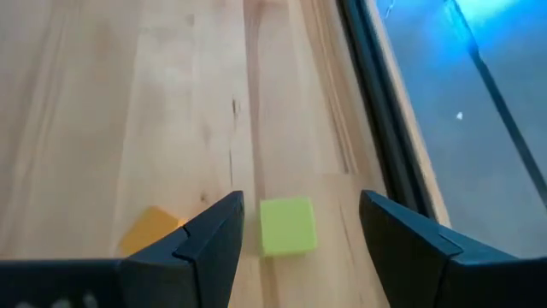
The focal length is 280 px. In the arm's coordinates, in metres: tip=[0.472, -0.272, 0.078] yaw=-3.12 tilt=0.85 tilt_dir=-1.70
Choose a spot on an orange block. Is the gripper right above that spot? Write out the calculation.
Orange block: at (156, 223)
Going straight down, the gripper lands at: (282, 229)
Gap right in the image ~ -0.070 m
Gap up in the image ~ 0.004 m
Image right, in the arm's axes = (cos(yaw), sin(yaw)) = (cos(-3.12), sin(-3.12)) = (-1.000, -0.022)
Image up, in the arm's axes = (-sin(yaw), cos(yaw)) = (0.022, -1.000)
Move = gap right * image right + gap up * image up = -0.070 * (-1.000, -0.022) + 0.004 * (0.022, -1.000) = (0.070, -0.002) m
Target = tip + move = (0.472, -0.272) + (0.070, -0.002) = (0.542, -0.274) m
Length of the move = sqrt(0.070**2 + (-0.002)**2) = 0.070 m
Lined up (within 0.02 m)? 0.070 >= 0.02, so no
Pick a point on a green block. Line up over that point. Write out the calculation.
Green block: at (287, 221)
Going straight down, the gripper lands at: (282, 229)
Gap right in the image ~ 0.003 m
Gap up in the image ~ 0.005 m
Image right, in the arm's axes = (cos(yaw), sin(yaw)) = (cos(-3.12), sin(-3.12)) = (-1.000, -0.022)
Image up, in the arm's axes = (-sin(yaw), cos(yaw)) = (0.022, -1.000)
Move = gap right * image right + gap up * image up = 0.003 * (-1.000, -0.022) + 0.005 * (0.022, -1.000) = (-0.003, -0.005) m
Target = tip + move = (0.472, -0.272) + (-0.003, -0.005) = (0.469, -0.277) m
Length of the move = sqrt((-0.003)**2 + (-0.005)**2) = 0.006 m
Lined up to begin with (within 0.02 m)? 0.006 < 0.02, so yes
